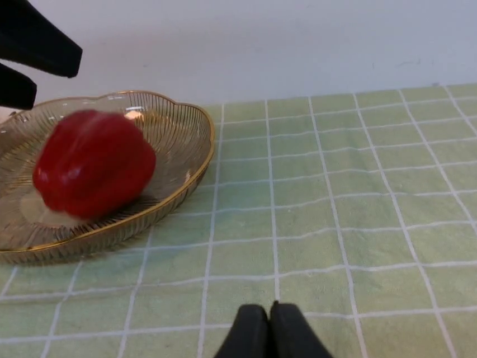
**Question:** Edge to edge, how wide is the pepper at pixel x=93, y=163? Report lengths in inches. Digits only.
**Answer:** 3.6

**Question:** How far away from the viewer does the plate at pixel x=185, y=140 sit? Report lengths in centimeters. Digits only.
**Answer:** 46.5

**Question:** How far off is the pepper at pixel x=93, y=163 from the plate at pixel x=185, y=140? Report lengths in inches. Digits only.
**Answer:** 4.6

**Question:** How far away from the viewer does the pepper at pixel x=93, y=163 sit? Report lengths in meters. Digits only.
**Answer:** 0.364

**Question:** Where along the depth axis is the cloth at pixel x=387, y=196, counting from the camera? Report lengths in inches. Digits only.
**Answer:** 16.1

